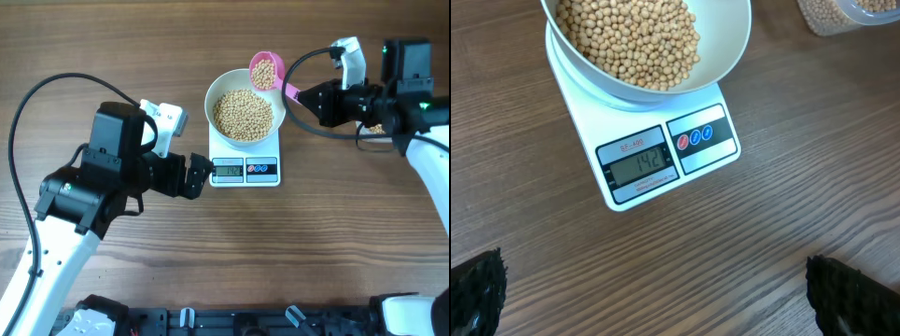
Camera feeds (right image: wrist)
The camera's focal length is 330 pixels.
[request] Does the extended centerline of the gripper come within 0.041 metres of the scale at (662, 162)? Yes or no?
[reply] no
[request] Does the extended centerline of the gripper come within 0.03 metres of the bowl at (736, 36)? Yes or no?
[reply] no
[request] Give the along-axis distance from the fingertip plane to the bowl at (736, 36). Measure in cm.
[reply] Approx. 21.7 centimetres.
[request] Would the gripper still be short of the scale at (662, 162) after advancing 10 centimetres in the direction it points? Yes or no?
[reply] yes
